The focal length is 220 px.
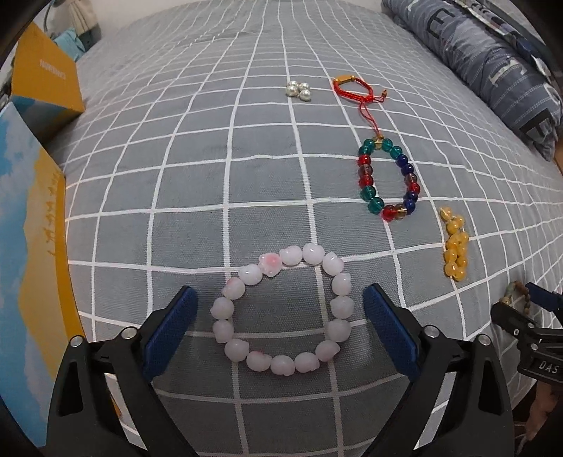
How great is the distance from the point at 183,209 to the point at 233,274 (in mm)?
51

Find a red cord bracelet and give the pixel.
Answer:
(352, 86)

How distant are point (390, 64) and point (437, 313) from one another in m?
0.44

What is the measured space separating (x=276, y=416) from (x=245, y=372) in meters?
0.03

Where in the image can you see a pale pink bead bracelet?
(331, 264)

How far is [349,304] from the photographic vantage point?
0.10 meters

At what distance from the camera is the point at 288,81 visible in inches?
7.90

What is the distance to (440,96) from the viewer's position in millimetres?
241

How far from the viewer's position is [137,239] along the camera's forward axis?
0.12m

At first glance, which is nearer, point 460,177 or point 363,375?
point 363,375

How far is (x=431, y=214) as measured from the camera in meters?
0.13

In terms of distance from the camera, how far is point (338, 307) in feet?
0.34

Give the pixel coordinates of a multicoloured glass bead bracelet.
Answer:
(387, 179)

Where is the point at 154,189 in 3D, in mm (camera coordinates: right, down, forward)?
(-87, -28, 129)

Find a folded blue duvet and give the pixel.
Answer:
(486,60)

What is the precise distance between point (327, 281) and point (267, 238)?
40 millimetres

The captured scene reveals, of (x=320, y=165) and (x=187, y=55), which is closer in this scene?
(x=320, y=165)

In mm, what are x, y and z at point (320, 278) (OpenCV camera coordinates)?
(21, 25, 112)

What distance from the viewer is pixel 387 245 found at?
0.397 feet

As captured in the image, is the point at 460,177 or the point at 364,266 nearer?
the point at 364,266

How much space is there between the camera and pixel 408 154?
156 millimetres

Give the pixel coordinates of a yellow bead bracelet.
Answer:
(456,246)

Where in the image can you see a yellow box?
[44,81]
